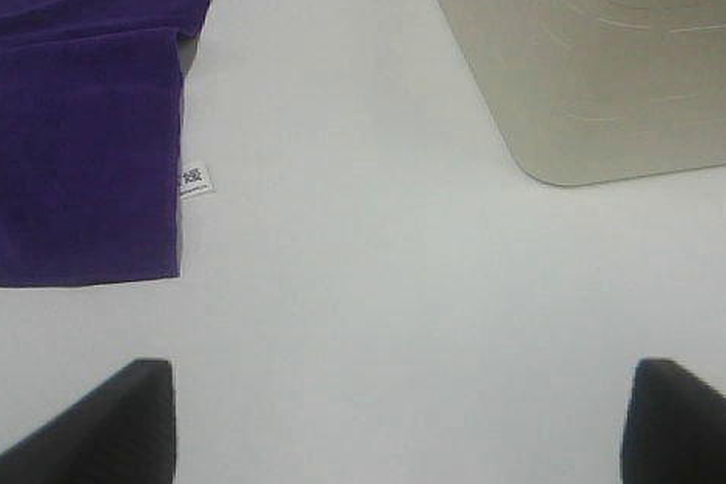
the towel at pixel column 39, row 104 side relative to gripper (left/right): left
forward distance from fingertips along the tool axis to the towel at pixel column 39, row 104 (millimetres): 372
